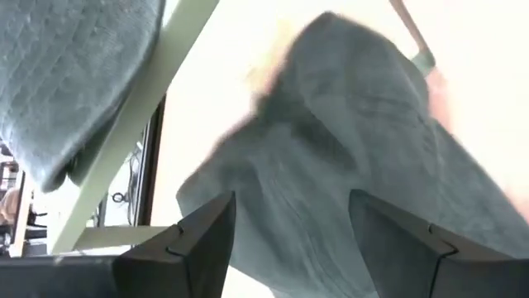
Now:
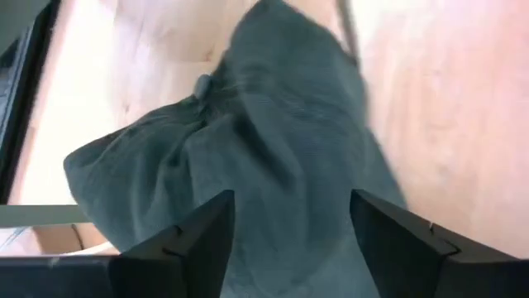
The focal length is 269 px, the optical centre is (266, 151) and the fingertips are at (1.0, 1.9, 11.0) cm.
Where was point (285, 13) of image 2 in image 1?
[344, 26]
